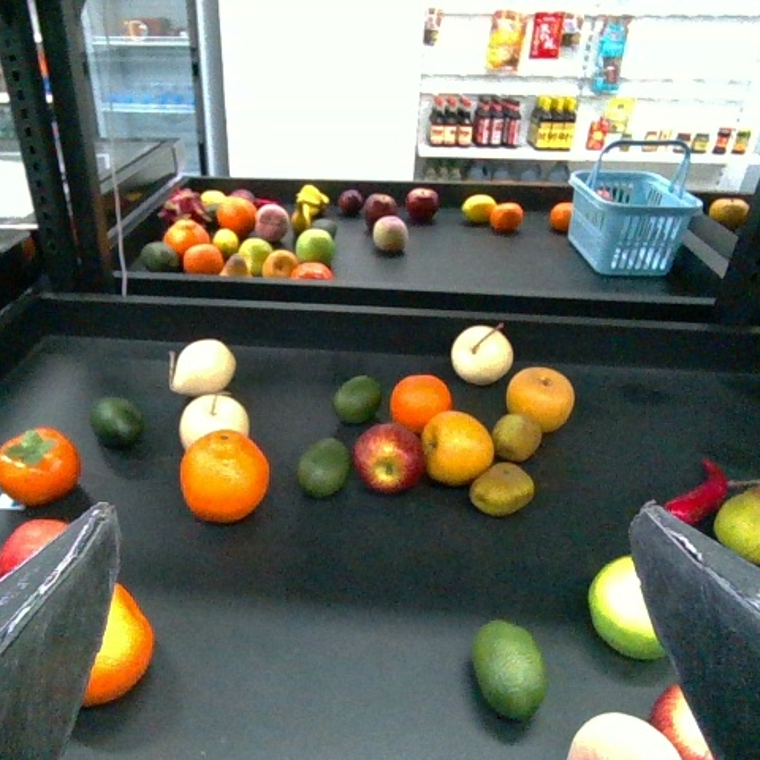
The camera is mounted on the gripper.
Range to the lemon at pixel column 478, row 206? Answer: 178.0 cm
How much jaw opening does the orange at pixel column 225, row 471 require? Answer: 9.4 cm
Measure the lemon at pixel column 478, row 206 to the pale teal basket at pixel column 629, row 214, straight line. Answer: 49.5 cm
